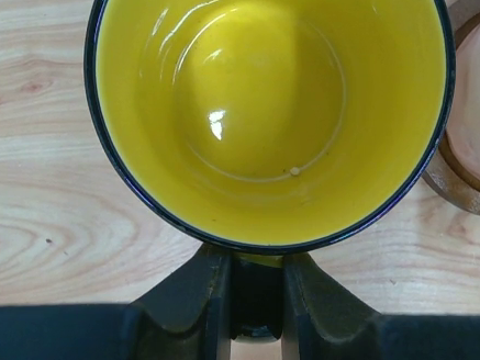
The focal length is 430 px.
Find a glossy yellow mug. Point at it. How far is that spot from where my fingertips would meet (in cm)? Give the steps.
Where the fingertips would meet: at (258, 237), depth: about 14.9 cm
Glossy yellow mug: at (269, 54), depth: about 14.3 cm
Forward = object depth - fingertip depth = 14.3 - 14.9 = -0.6 cm
Right of the fingertips: about 0.4 cm
Down from the fingertips: about -6.2 cm
Distance = sqrt(forward^2 + right^2 + down^2) = sqrt((-0.6)^2 + 0.4^2 + (-6.2)^2) = 6.2 cm
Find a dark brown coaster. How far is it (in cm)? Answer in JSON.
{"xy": [455, 184], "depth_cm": 19.3}
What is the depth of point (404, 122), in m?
0.113
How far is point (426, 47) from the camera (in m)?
0.107
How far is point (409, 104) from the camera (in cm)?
11.3
